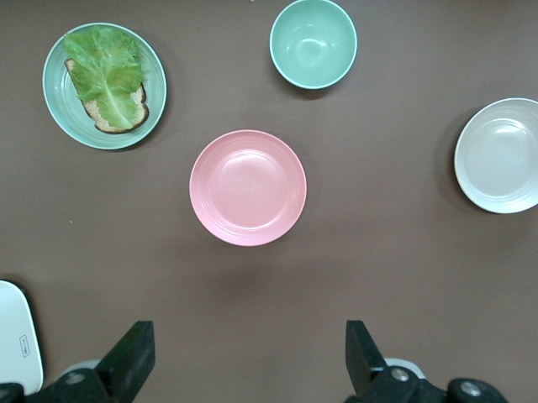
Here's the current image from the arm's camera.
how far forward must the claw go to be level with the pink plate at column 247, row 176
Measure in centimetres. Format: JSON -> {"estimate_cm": 41.6}
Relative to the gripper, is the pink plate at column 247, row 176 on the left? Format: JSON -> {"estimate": true}
